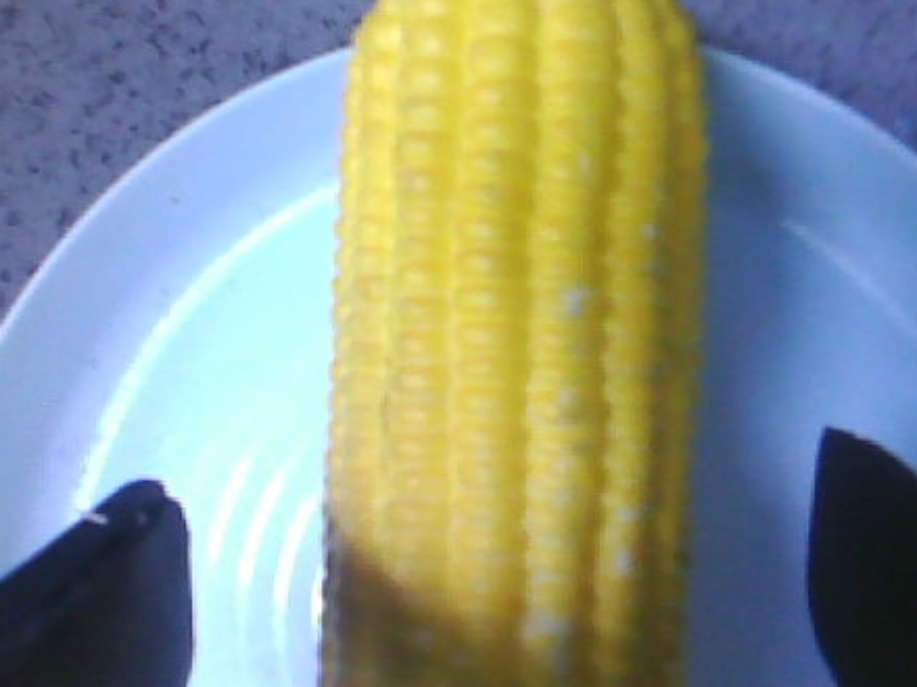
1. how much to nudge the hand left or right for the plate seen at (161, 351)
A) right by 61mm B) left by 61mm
B) left by 61mm
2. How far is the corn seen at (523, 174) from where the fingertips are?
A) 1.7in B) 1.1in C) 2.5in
A) 1.7in
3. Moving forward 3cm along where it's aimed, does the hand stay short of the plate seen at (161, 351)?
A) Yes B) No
A) Yes
